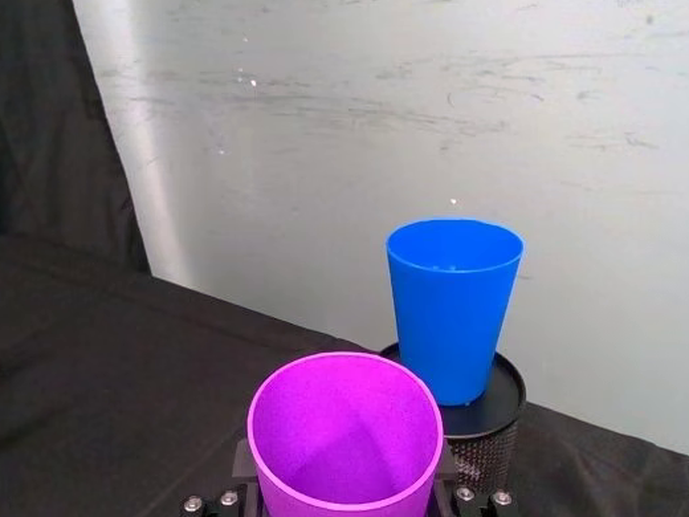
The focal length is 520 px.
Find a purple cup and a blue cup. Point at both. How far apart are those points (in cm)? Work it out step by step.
Purple cup: pixel (346, 435), depth ≈ 16.1 cm
Blue cup: pixel (457, 329), depth ≈ 23.4 cm
Offset in the image plane ≈ 6.2 cm
Depth offset = 23.4 − 16.1 = 7.3 cm
Straight-line distance = √(offset in the image plane² + depth offset²) = √(6.2² + 7.3²) = 9.6 cm
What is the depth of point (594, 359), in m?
0.647
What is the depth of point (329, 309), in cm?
87.4
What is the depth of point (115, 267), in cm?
65.0
